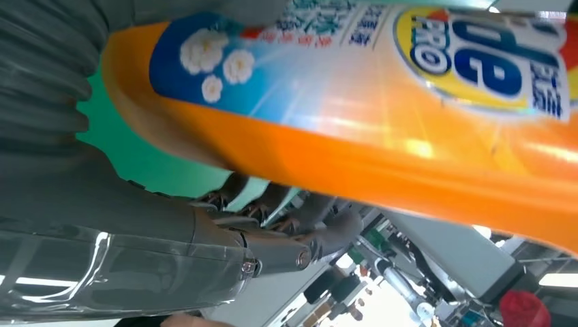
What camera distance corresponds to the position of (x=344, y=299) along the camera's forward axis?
7.090ft

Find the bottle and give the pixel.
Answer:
(382, 116)
